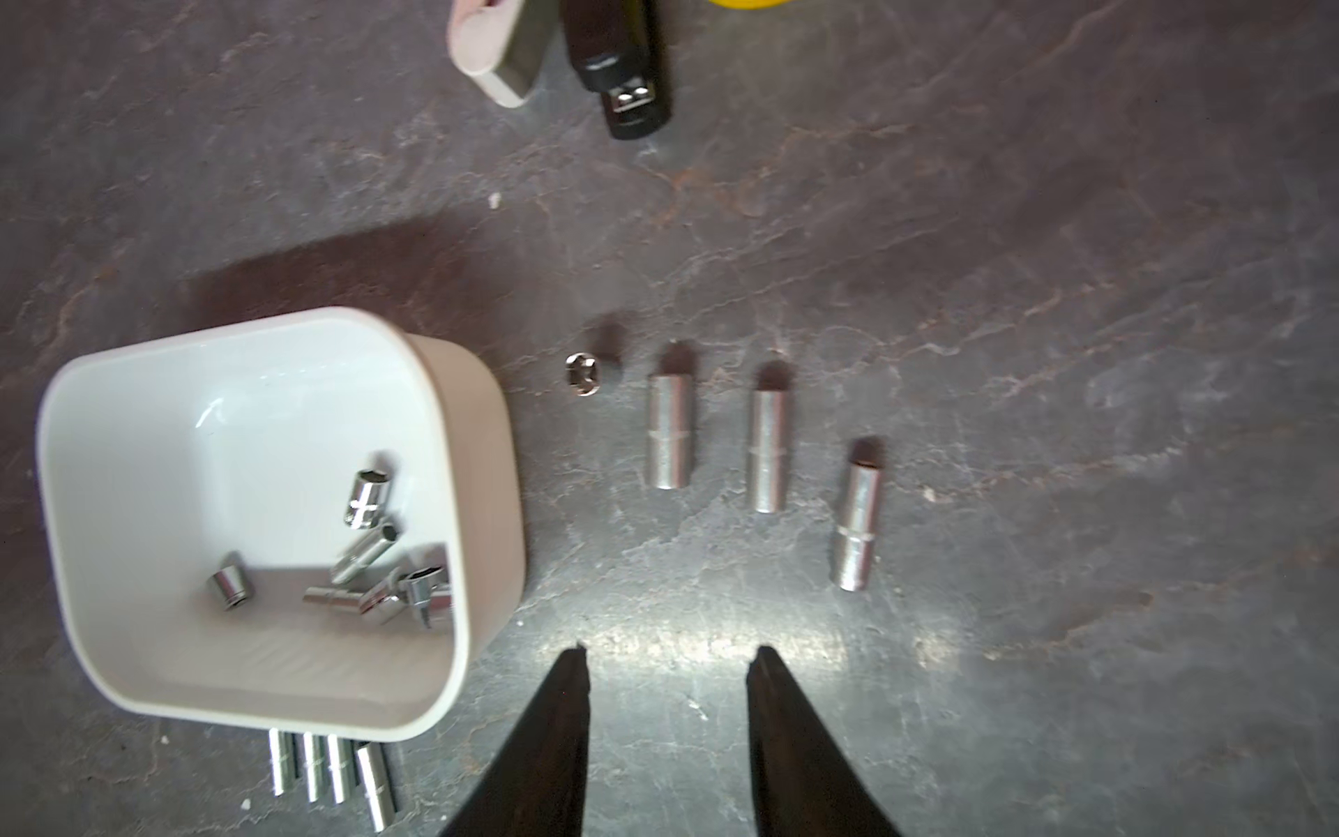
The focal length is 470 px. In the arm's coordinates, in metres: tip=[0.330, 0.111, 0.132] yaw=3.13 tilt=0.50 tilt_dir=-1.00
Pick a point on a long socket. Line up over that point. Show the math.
Long socket: pixel (667, 388)
Spot straight below the gripper: (741, 519)
Error right in the image ≈ -0.030 m
Error up in the image ≈ 0.056 m
Image right, in the arm's axes = (cos(yaw), sin(yaw)) = (cos(3.13), sin(3.13)) = (-1.000, 0.012)
Image up, in the arm's axes = (-sin(yaw), cos(yaw)) = (-0.012, -1.000)
Move = error right × image right + error up × image up = -0.030 × (-1.000, 0.012) + 0.056 × (-0.012, -1.000) = (0.029, -0.056) m
Goal = tip + move = (0.330, 0.111) + (0.029, -0.056) = (0.359, 0.055) m
Distance to move = √(0.029² + (-0.056)²) = 0.063 m
Lined up before moving (within 0.02 m)? 0.063 ≥ 0.02, so no
